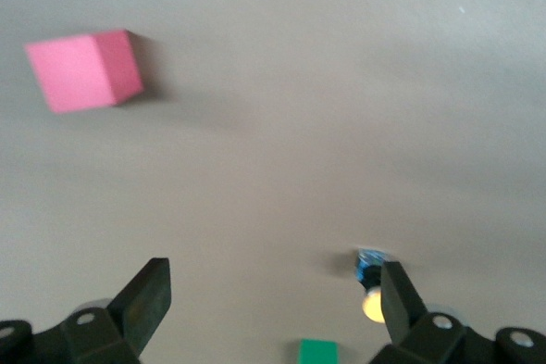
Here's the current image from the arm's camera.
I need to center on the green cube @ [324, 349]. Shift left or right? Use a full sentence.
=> Aligning the TCP with the green cube @ [324, 349] requires a shift to the right.
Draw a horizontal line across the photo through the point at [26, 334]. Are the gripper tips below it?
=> No.
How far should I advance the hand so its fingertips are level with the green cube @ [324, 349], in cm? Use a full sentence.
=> The fingertips would draw level with the green cube @ [324, 349] after a forward move of 29.6cm.
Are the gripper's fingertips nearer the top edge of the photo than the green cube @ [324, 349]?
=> Yes.
